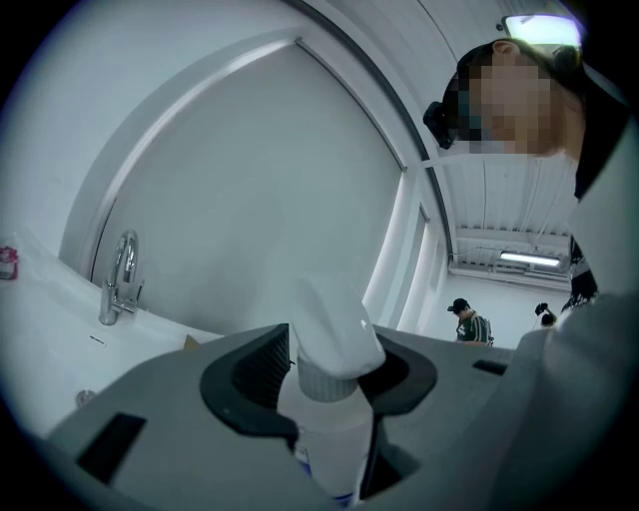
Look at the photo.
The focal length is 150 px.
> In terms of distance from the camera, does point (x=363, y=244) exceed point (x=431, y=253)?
No
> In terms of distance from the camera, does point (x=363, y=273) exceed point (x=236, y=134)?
Yes
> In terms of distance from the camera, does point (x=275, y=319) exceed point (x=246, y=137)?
Yes
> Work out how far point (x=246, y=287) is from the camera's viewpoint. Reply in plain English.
61.9 centimetres from the camera.
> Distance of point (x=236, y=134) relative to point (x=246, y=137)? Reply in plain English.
My estimate is 4.5 centimetres.
